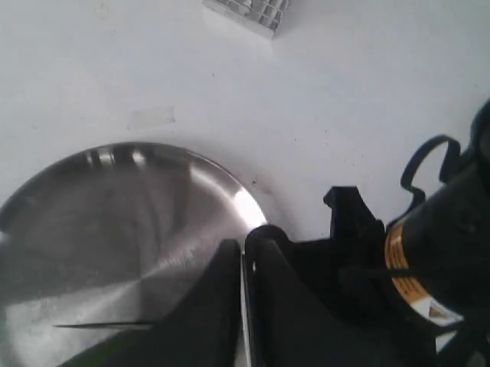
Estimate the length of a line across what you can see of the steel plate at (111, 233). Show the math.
Actual size ≈ 16.4 cm
Edges: (70, 156), (145, 320)
Apparent size = sqrt((145 - 70)^2 + (320 - 156)^2) = 180 px
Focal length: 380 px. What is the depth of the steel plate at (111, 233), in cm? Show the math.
Depth = focal length * actual size / apparent size = 380 * 16.4 / 180 = 34.6 cm
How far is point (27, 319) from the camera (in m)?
0.304
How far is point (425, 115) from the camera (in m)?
0.494
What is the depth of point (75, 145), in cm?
36.7
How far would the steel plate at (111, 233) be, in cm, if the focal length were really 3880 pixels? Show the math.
Depth = focal length * actual size / apparent size = 3880 * 16.4 / 180 = 353.5 cm
